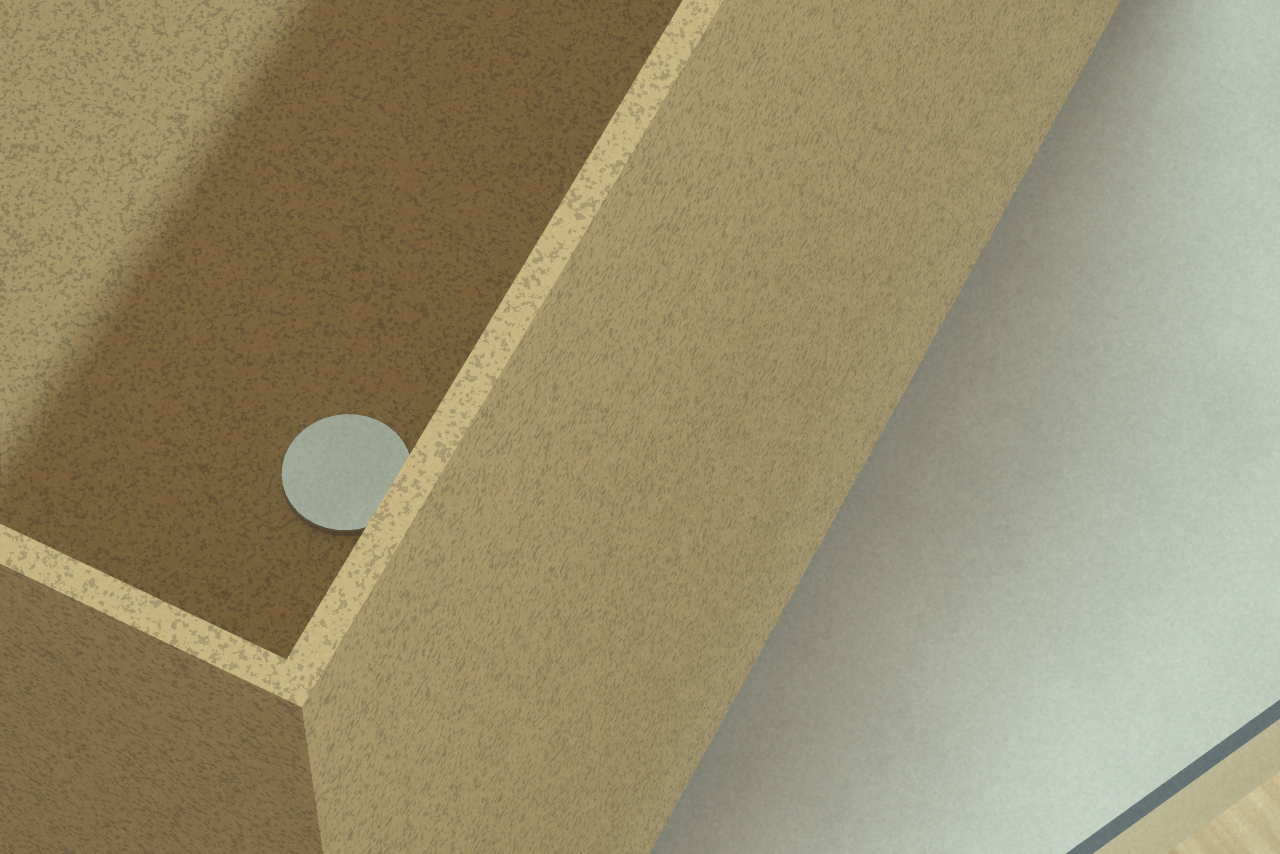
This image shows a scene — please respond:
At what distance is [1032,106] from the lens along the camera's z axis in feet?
2.653

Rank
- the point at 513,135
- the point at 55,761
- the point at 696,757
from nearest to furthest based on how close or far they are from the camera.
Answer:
the point at 55,761 < the point at 696,757 < the point at 513,135

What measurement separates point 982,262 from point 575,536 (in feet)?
0.669

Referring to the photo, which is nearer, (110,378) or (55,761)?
(55,761)

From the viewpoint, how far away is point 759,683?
78.6cm

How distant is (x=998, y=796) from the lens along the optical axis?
0.777 metres

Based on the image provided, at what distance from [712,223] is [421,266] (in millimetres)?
194

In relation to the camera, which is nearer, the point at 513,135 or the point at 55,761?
the point at 55,761

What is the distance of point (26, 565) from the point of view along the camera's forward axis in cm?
55.1

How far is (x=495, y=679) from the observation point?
62.4 cm

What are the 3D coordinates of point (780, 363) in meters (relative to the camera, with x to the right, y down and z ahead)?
(0.020, -0.009, 0.707)

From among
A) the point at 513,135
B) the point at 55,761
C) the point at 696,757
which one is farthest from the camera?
the point at 513,135

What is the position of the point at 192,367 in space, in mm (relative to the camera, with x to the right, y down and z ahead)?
(-73, -10, 809)

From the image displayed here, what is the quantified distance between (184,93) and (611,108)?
71 millimetres

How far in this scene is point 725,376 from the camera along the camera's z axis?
0.676 metres

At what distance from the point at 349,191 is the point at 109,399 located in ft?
0.178

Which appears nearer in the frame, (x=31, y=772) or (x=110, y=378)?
(x=31, y=772)

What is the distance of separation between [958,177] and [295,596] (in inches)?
4.88

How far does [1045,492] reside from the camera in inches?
31.56

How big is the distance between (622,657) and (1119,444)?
14.3 centimetres

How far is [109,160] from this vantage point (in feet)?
2.713

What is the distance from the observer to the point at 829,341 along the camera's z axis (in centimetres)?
73.3

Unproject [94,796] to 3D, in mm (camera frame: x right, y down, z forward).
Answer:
(-66, 45, 603)
